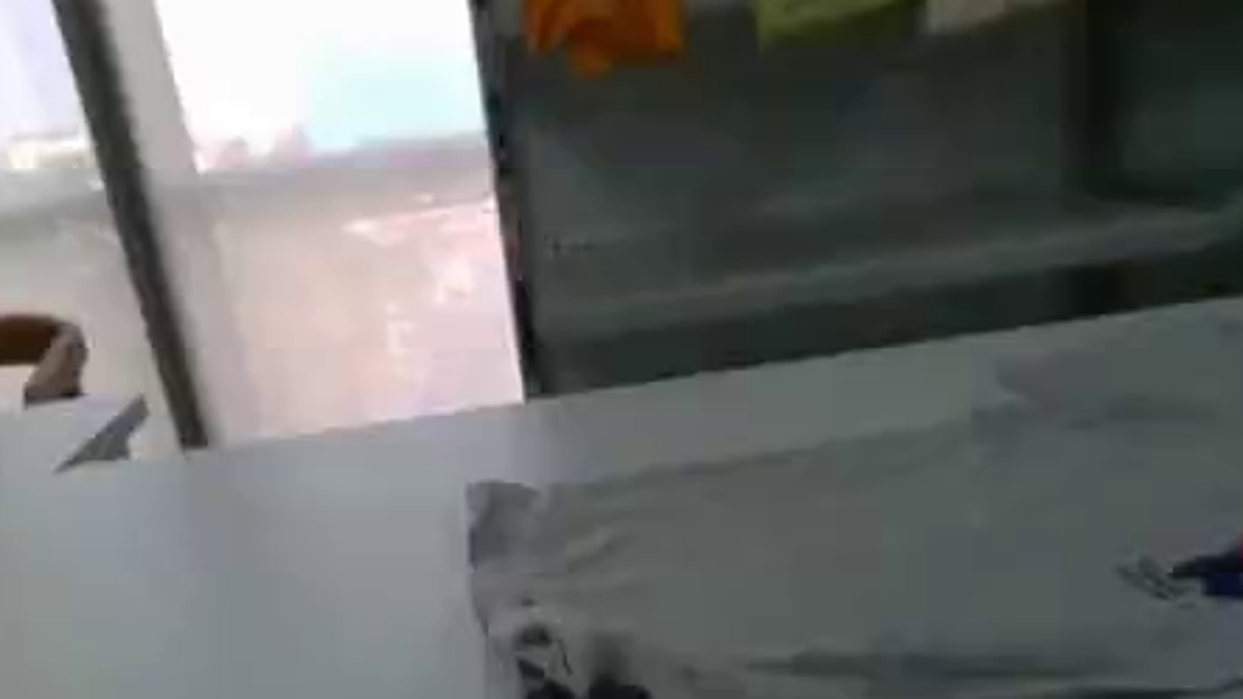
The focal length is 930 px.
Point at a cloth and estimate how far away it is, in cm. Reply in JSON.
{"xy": [629, 32], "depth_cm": 105.6}
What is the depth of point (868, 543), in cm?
40.2
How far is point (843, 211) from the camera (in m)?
1.49
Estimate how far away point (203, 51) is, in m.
1.63
